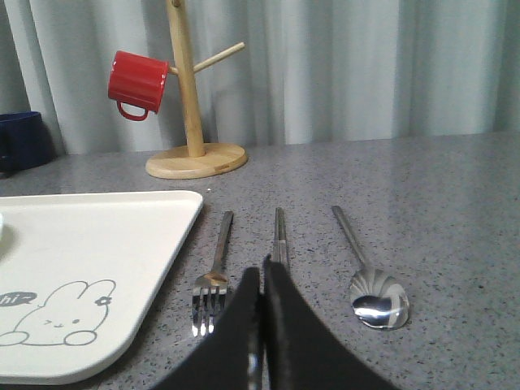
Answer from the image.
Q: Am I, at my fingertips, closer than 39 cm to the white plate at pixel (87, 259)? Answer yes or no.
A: yes
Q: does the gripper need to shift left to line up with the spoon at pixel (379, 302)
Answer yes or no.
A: no
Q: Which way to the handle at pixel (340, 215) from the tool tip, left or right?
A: right
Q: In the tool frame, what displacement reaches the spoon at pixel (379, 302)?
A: right by 7.4 cm; down by 9.0 cm; forward by 11.8 cm
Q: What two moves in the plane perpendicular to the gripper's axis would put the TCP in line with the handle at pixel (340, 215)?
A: right by 7.6 cm; down by 9.5 cm
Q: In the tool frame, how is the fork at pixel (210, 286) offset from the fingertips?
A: left by 3.6 cm; down by 9.0 cm; forward by 13.4 cm
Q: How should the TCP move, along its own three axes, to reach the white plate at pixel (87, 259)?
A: left by 15.2 cm; down by 11.1 cm; forward by 20.5 cm
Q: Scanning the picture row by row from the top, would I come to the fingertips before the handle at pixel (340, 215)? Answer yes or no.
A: no
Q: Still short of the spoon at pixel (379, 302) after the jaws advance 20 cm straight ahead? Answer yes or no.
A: no
